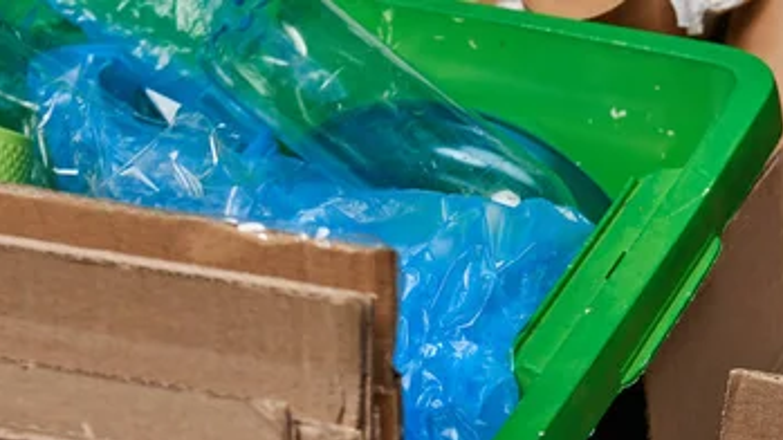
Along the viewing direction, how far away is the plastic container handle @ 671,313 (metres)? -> ~0.953 metres
